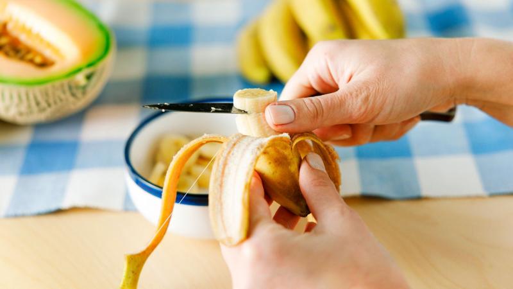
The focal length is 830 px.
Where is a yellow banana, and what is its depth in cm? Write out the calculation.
Pixel: (252, 56)
Edges: (245, 26), (258, 83)
Size in the image = √((258 - 245)² + (83 - 26)²) = 58 px
Actual size ≈ 6.3 cm
Distance from the camera = focal length · actual size / size in the image = 830 · 6.3 / 58 = 90.2 cm
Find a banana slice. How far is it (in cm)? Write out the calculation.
Pixel: (254, 112)
Edges: (252, 88), (254, 136)
Size in the image = √((254 - 252)² + (136 - 88)²) = 48 px
Actual size ≈ 3.5 cm
Distance from the camera = focal length · actual size / size in the image = 830 · 3.5 / 48 = 60.5 cm
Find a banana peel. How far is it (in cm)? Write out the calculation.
Pixel: (271, 174)
Edges: (210, 211), (320, 140)
Size in the image = √((320 - 210)² + (211 - 140)²) = 131 px
Actual size ≈ 8.8 cm
Distance from the camera = focal length · actual size / size in the image = 830 · 8.8 / 131 = 55.8 cm
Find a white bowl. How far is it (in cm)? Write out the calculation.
Pixel: (142, 167)
Edges: (168, 230), (174, 113)
Size in the image = √((174 - 168)² + (230 - 113)²) = 117 px
Actual size ≈ 9.9 cm
Distance from the camera = focal length · actual size / size in the image = 830 · 9.9 / 117 = 70.2 cm
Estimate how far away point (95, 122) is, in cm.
84.2
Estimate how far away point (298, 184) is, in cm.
58.6
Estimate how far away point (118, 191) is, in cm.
73.6
